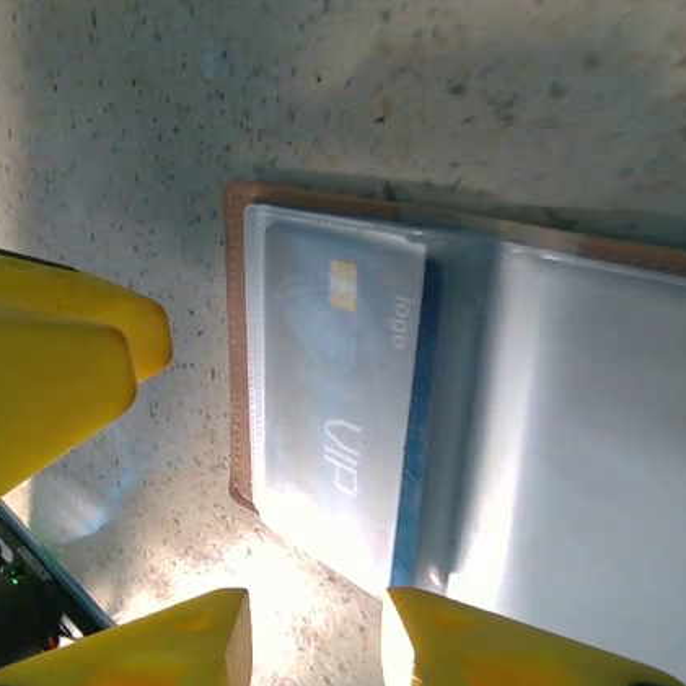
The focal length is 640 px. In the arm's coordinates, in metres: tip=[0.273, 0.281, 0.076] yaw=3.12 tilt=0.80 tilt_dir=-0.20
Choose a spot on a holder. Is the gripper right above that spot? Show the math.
Holder: at (598, 444)
Spot straight below the gripper: (508, 488)
Gap right in the image ≈ 0.017 m
Gap up in the image ≈ 0.015 m
Image right, in the arm's axes = (cos(yaw), sin(yaw)) = (cos(3.12), sin(3.12)) = (-1.000, 0.022)
Image up, in the arm's axes = (-sin(yaw), cos(yaw)) = (-0.022, -1.000)
Move = gap right * image right + gap up * image up = 0.017 * (-1.000, 0.022) + 0.015 * (-0.022, -1.000) = (-0.017, -0.015) m
Target = tip + move = (0.273, 0.281) + (-0.017, -0.015) = (0.256, 0.266) m
Length of the move = sqrt((-0.017)^2 + (-0.015)^2) = 0.023 m
Lined up (within 0.02 m)? 0.023 >= 0.02, so no
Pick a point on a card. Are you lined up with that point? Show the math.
Card: at (346, 409)
Spot straight below the gripper: (508, 488)
Gap right in the image ≈ -0.042 m
Gap up in the image ≈ 0.006 m
Image right, in the arm's axes = (cos(yaw), sin(yaw)) = (cos(3.12), sin(3.12)) = (-1.000, 0.022)
Image up, in the arm's axes = (-sin(yaw), cos(yaw)) = (-0.022, -1.000)
Move = gap right * image right + gap up * image up = -0.042 * (-1.000, 0.022) + 0.006 * (-0.022, -1.000) = (0.042, -0.007) m
Target = tip + move = (0.273, 0.281) + (0.042, -0.007) = (0.315, 0.274) m
Length of the move = sqrt(0.042^2 + (-0.007)^2) = 0.043 m
Lined up (within 0.02 m)? 0.043 >= 0.02, so no
